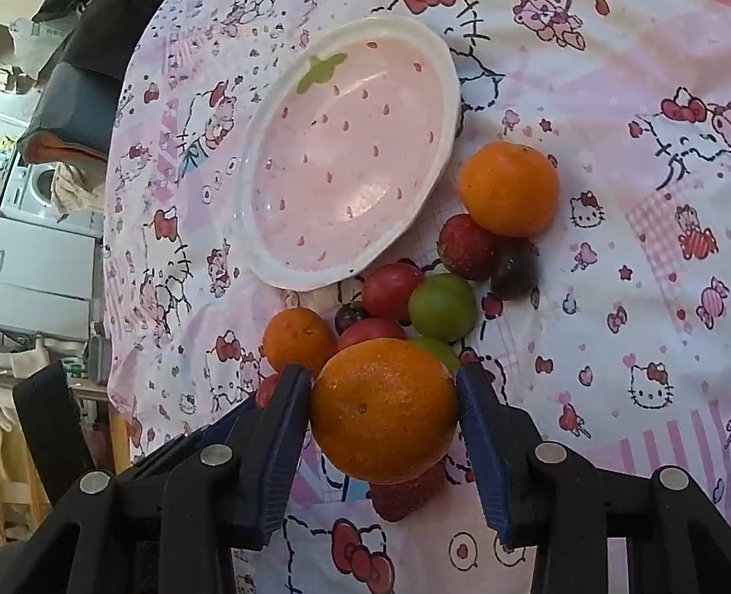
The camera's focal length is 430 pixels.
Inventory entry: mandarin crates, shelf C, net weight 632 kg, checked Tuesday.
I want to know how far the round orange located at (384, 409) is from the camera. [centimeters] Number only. 10.5
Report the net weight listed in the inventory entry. The listed net weight is 632 kg.
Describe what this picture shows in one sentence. A black gripper holds an orange citrus fruit above a table with a cartoon-patterned cloth, where a pink strawberry-themed plate sits near assorted small fruits.
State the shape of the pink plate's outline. The pink plate looks oval with a slightly wavy rim.
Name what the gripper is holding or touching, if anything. The gripper is holding an orange citrus fruit between its fingers.
